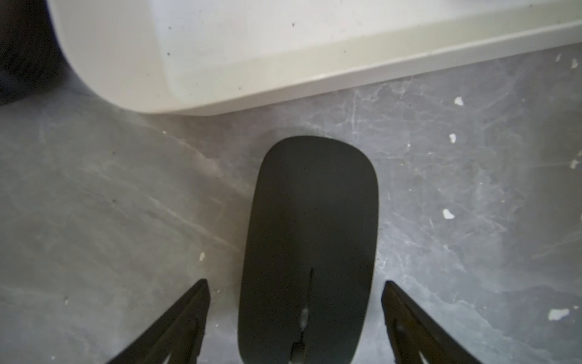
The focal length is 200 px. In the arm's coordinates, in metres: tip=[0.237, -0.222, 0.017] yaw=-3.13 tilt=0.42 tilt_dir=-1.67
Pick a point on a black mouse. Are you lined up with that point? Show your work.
Black mouse: pixel (310, 253)
Spot straight below the gripper: (292, 288)
Offset right in the picture ~ 0.008 m
Offset up in the picture ~ 0.016 m
Picture right, in the arm's axes = (cos(yaw), sin(yaw)) = (cos(-3.13), sin(-3.13)) = (-1.000, -0.012)
Picture up, in the arm's axes = (-sin(yaw), cos(yaw)) = (0.012, -1.000)
Move = offset right * picture right + offset up * picture up = 0.008 * (-1.000, -0.012) + 0.016 * (0.012, -1.000) = (-0.008, -0.016) m
Goal = tip + move = (0.237, -0.222) + (-0.008, -0.016) = (0.229, -0.238) m
Distance to move = sqrt((-0.008)**2 + (-0.016)**2) = 0.018 m
Lined up (within 0.02 m)? 0.018 < 0.02, so yes
